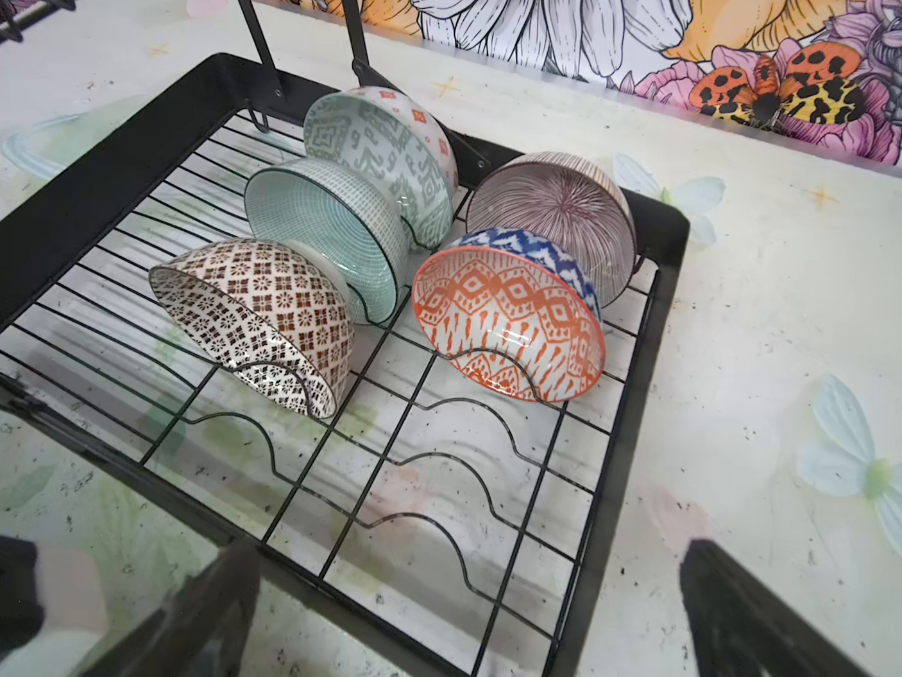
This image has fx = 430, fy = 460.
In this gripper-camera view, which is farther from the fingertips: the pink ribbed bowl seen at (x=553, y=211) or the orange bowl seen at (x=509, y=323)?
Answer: The pink ribbed bowl.
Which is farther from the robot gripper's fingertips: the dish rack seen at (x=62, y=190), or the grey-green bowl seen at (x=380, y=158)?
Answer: The dish rack.
